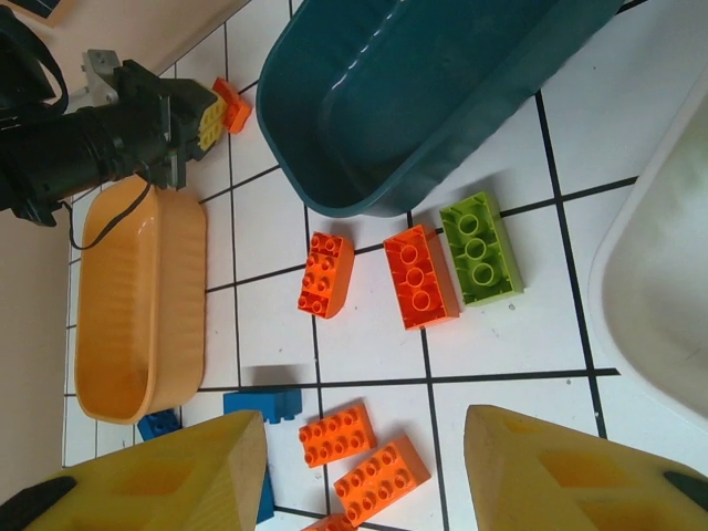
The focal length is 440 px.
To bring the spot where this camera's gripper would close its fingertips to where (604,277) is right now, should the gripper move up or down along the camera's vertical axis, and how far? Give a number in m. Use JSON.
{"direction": "up", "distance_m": 0.032}

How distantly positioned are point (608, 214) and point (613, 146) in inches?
1.50

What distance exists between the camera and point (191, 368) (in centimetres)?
41.8

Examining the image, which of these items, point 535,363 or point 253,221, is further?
point 253,221

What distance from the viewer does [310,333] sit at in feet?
1.192

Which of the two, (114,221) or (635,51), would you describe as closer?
(635,51)

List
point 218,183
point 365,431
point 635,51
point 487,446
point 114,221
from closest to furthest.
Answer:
point 487,446, point 635,51, point 365,431, point 218,183, point 114,221

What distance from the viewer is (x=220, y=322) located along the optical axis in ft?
1.435

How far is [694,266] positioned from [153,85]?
1.257ft

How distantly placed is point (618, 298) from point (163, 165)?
14.34 inches

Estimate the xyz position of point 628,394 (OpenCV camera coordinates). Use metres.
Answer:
(0.144, 0.065, 0.226)

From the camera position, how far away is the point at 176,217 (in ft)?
1.410

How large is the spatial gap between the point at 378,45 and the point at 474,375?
260 millimetres

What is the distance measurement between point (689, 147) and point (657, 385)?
0.340 ft

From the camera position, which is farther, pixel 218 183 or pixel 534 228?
pixel 218 183

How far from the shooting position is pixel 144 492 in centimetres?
6.5

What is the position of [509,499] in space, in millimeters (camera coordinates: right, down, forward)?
(24, 36, 68)

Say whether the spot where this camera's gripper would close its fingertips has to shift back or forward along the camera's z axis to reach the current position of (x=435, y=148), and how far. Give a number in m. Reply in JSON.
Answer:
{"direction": "forward", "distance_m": 0.153}

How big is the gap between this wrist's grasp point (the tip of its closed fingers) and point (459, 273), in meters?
0.188

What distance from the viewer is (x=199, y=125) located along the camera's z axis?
387mm

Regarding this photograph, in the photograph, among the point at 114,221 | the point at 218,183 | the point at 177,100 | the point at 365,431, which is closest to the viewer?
the point at 365,431

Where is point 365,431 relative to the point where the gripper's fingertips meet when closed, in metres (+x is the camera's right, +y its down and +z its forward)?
(0.007, 0.081, 0.219)

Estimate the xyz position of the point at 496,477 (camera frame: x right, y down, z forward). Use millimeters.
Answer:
(24, 35, 74)

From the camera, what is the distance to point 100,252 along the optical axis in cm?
51.0

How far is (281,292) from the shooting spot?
0.389 meters

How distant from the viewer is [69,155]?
31.2 cm

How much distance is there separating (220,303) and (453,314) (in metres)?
0.257
